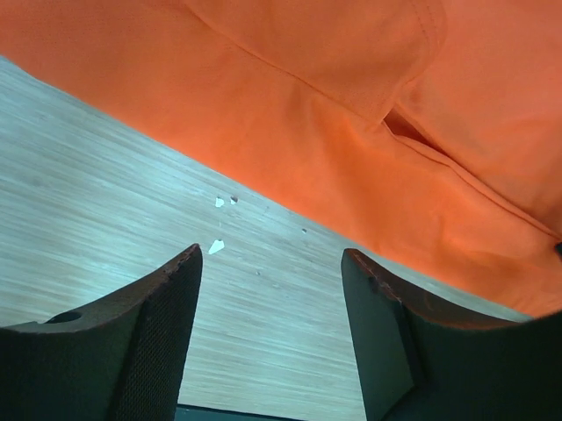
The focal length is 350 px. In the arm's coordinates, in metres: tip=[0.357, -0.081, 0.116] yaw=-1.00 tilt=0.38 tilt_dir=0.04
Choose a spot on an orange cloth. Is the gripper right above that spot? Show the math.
Orange cloth: at (351, 132)
Where the gripper would land: (245, 162)
Offset right in the image ≈ 0.068 m
Offset up in the image ≈ 0.021 m
Image right, in the arm's axes = (cos(yaw), sin(yaw)) = (cos(-1.00), sin(-1.00)) = (0.540, -0.841)
Image up, in the arm's axes = (-sin(yaw), cos(yaw)) = (0.841, 0.540)
Move = offset right × image right + offset up × image up = 0.068 × (0.540, -0.841) + 0.021 × (0.841, 0.540) = (0.054, -0.046) m
Target = tip + move = (0.357, -0.081) + (0.054, -0.046) = (0.411, -0.127) m
Distance to move = √(0.054² + (-0.046)²) = 0.071 m
Lined up (within 0.02 m)? 0.071 ≥ 0.02, so no
